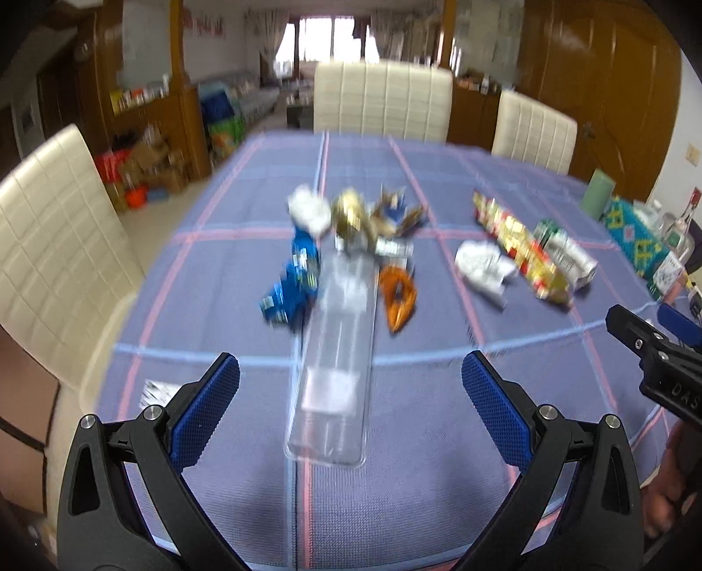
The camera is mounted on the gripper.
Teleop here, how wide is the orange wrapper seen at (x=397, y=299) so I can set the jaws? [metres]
0.031
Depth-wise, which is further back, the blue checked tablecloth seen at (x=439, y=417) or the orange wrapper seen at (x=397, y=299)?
orange wrapper
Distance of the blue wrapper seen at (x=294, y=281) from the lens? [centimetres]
21.1
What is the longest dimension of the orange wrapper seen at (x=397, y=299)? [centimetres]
5.3
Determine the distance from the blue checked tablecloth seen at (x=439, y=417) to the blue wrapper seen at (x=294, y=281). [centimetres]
15.2
